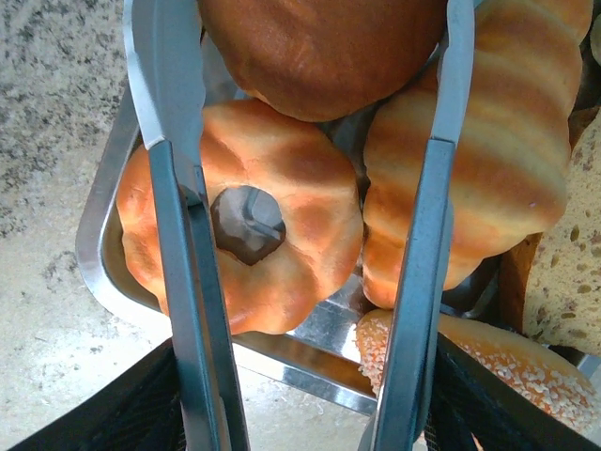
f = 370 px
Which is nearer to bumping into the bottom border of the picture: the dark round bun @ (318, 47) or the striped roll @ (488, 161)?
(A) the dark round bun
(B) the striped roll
B
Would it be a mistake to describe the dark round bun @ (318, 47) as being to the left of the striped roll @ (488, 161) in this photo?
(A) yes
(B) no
B
